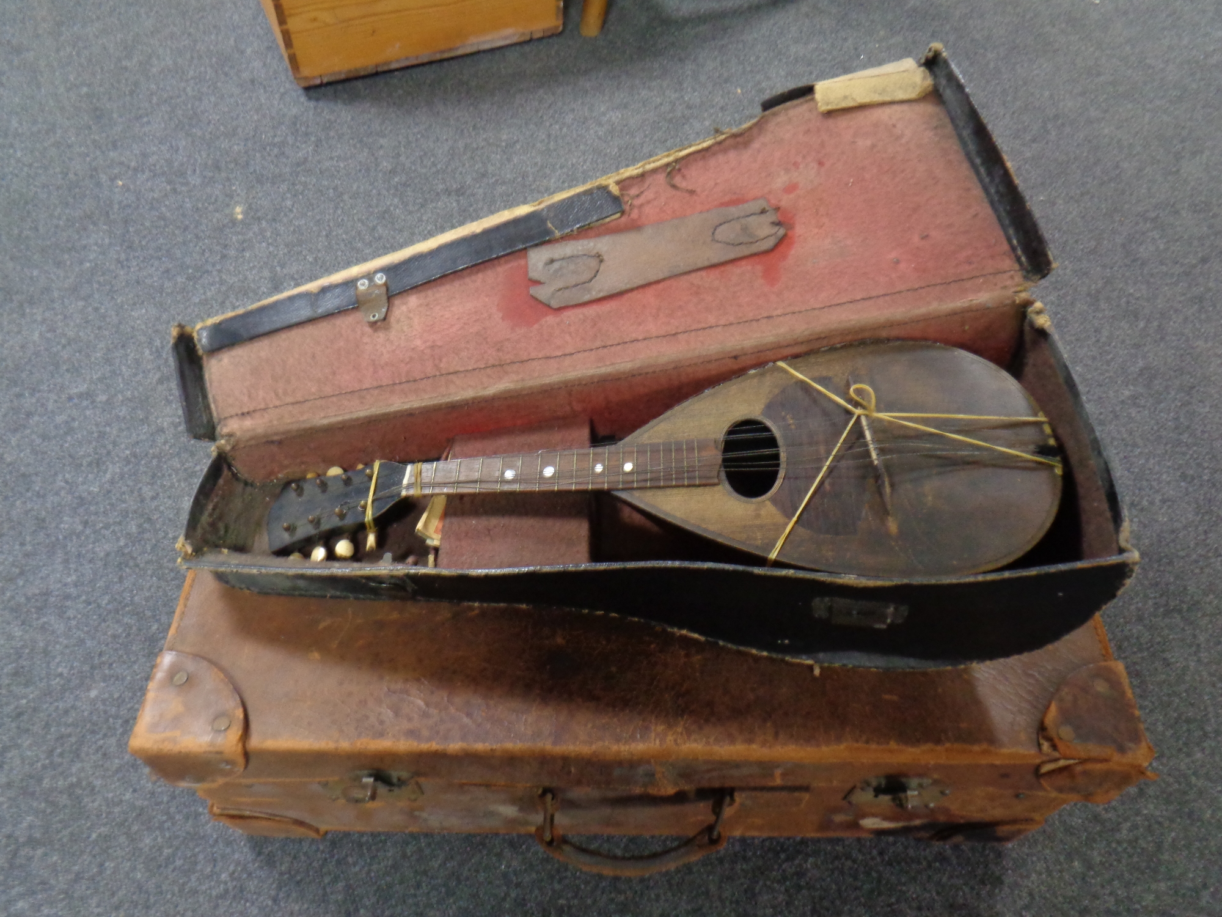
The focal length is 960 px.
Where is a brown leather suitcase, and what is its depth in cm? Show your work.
Location: (613, 726)
Edges: (144, 704), (1148, 755)
Apparent size = √((1148 − 144)² + (755 − 704)²) = 1005 px
True size ≈ 74.2 cm
Depth = focal length × true size / apparent size = 960 × 74.2 / 1005 = 70.9 cm
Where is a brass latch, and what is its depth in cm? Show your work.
Location: (898, 791)
Edges: (848, 792), (949, 791)
Apparent size = √((949 − 848)² + (792 − 791)²) = 101 px
True size ≈ 7.4 cm
Depth = focal length × true size / apparent size = 960 × 7.4 / 101 = 70.3 cm
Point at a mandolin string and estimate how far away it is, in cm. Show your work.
Location: (773, 449)
Edges: (338, 507), (1042, 414)
Apparent size = √((1042 − 338)² + (507 − 414)²) = 710 px
True size ≈ 53.1 cm
Depth = focal length × true size / apparent size = 960 × 53.1 / 710 = 71.8 cm
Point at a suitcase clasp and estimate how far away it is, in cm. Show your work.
Location: (858, 611)
Edges: (810, 607), (907, 615)
Apparent size = √((907 − 810)² + (615 − 607)²) = 97 px
True size ≈ 6.5 cm
Depth = focal length × true size / apparent size = 960 × 6.5 / 97 = 64.3 cm
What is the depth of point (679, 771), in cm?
69.6
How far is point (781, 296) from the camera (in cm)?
74.4
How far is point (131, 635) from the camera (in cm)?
96.0
